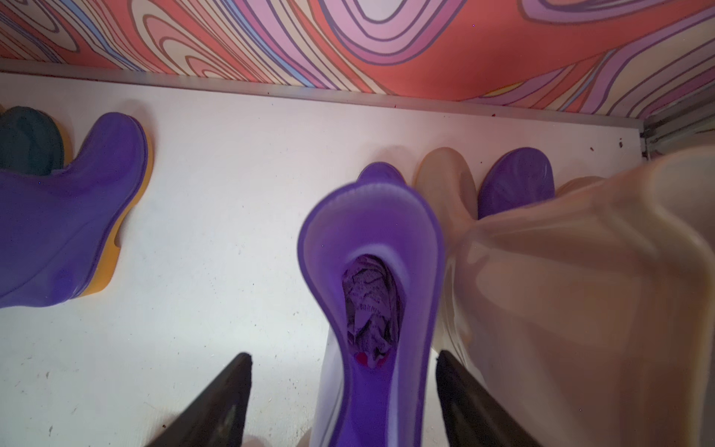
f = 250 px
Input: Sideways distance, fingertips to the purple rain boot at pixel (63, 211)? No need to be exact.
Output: left: 0.32 m
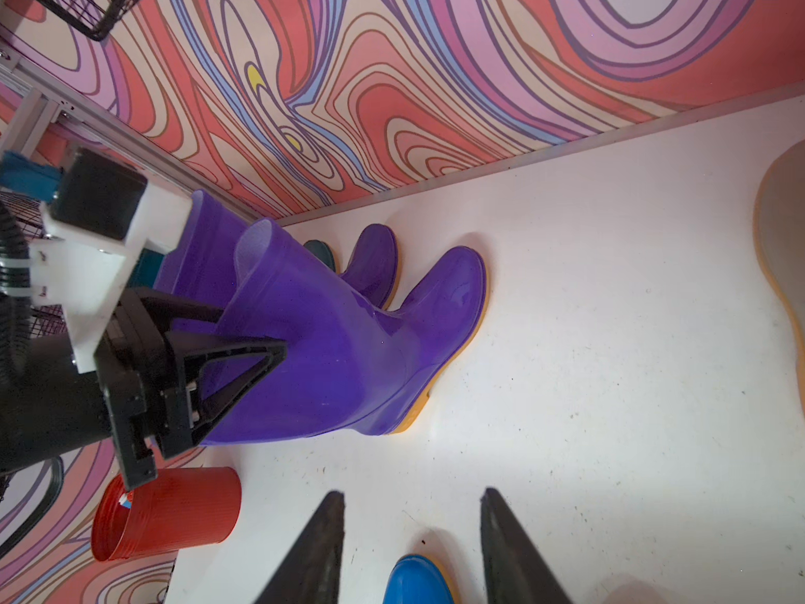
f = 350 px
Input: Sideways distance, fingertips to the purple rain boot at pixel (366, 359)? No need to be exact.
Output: left: 0.05 m
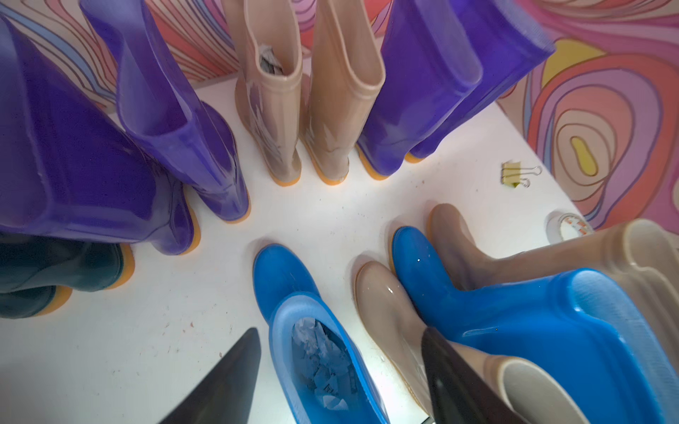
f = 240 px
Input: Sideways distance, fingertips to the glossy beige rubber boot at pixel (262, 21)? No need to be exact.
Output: left: 0.08 m
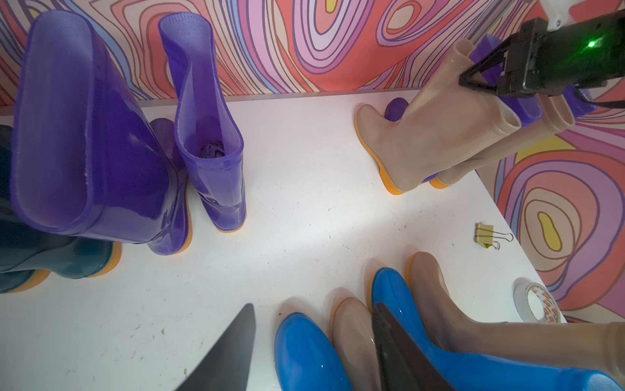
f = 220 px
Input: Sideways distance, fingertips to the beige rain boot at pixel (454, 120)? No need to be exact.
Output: right: 0.23 m
